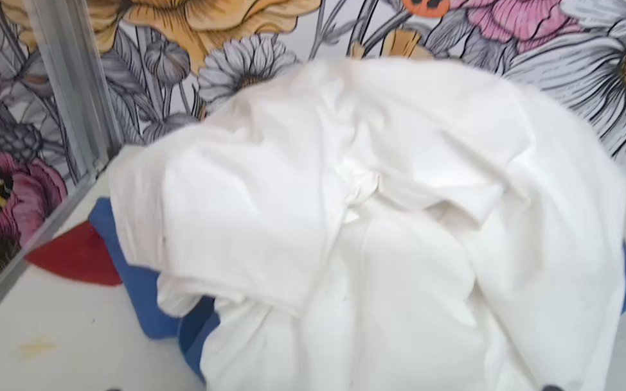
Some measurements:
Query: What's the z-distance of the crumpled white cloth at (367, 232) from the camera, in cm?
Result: 25.6 centimeters
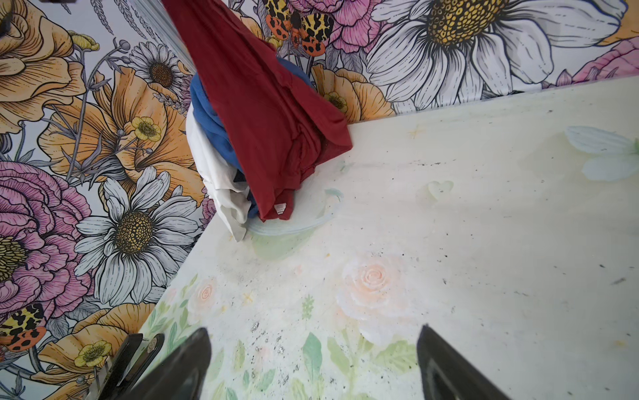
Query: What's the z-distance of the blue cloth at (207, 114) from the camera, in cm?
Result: 39.5 centimeters
